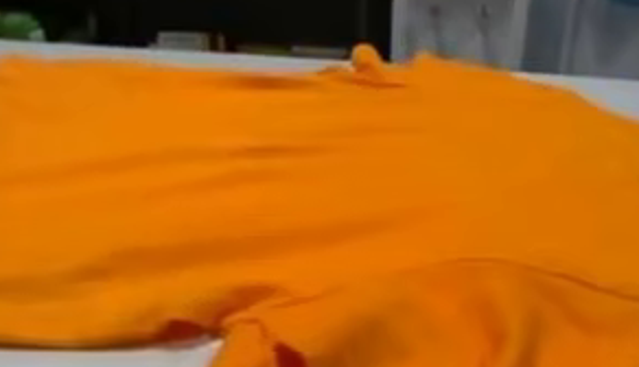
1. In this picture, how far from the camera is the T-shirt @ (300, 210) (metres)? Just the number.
0.349
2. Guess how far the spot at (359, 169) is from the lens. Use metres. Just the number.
0.401
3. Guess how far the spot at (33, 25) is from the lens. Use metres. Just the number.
1.983
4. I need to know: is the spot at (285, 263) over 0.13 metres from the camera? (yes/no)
yes
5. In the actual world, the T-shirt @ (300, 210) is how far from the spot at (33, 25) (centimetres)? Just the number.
183.2
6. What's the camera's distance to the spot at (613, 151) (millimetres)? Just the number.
421
